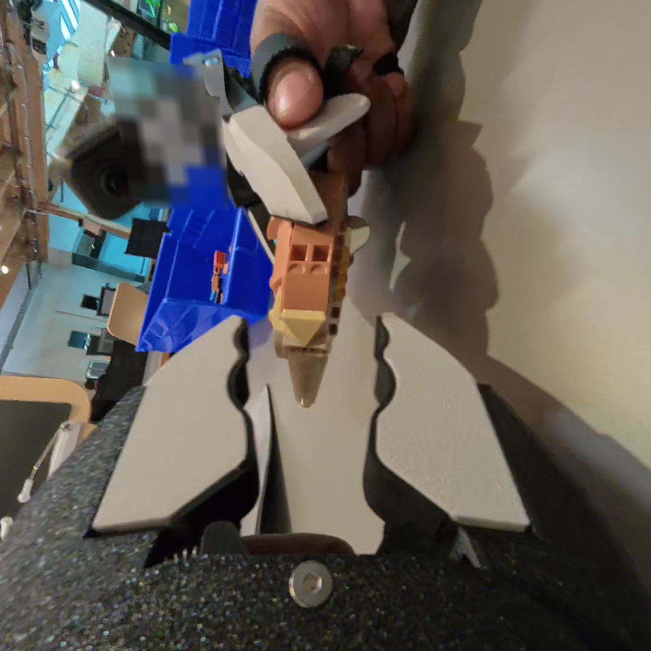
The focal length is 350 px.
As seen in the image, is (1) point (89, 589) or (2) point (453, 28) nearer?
(1) point (89, 589)

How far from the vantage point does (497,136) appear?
0.172m

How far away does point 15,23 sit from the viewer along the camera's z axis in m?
4.459

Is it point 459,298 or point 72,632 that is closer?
point 72,632

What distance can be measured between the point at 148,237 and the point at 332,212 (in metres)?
3.418

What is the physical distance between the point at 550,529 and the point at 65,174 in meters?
0.249

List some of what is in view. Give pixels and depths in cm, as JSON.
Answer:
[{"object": "blue bin", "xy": [204, 283], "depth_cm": 62.2}]

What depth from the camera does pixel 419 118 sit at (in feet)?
0.755

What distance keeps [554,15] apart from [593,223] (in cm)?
10.5

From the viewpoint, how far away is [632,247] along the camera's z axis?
11.4cm

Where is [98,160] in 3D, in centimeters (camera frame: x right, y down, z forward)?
(-12.5, -8.9, 19.4)

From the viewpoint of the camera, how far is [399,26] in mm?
221

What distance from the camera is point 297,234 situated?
13.1 centimetres

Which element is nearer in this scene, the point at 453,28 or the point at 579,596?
the point at 579,596

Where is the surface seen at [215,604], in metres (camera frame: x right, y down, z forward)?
(-0.015, 0.038, 0.045)

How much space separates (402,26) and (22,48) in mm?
6882

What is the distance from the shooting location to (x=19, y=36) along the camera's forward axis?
4561 mm

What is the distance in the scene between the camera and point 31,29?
4492 millimetres
